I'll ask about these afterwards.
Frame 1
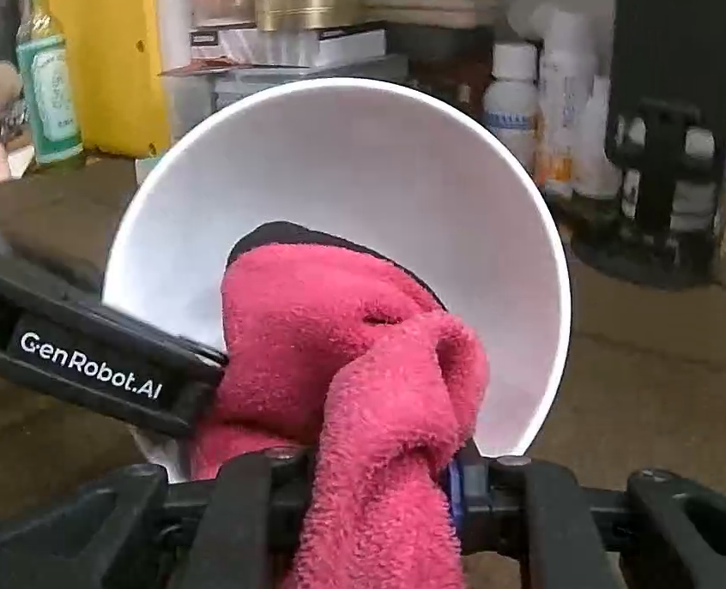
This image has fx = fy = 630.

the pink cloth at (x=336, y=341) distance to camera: 0.131 meters
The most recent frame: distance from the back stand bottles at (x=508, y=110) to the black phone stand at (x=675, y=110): 0.151 meters
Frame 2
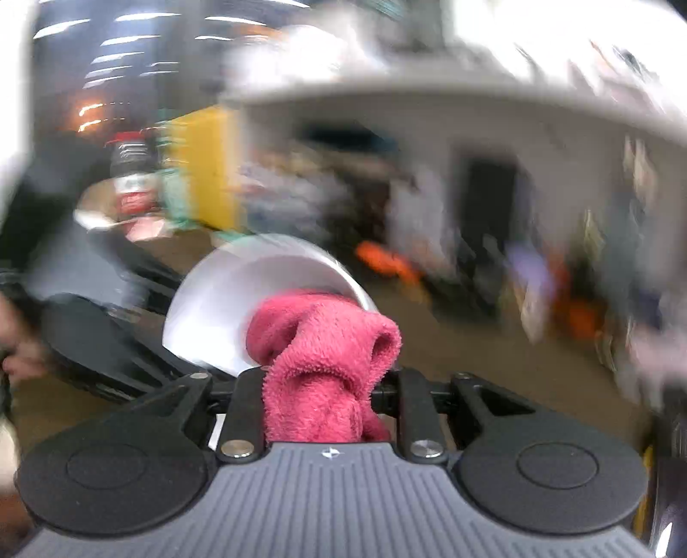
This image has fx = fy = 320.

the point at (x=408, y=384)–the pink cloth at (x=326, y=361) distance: 0.025 meters
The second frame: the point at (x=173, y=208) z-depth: 0.543 meters
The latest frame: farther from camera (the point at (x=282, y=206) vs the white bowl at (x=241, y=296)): the point at (x=282, y=206)
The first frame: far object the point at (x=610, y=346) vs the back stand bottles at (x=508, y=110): the back stand bottles at (x=508, y=110)
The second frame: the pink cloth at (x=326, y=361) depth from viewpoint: 0.086 meters
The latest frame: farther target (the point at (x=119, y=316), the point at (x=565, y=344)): the point at (x=565, y=344)
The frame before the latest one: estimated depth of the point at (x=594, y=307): 0.290 meters
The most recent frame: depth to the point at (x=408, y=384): 0.087 meters
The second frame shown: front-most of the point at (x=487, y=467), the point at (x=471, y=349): the point at (x=487, y=467)
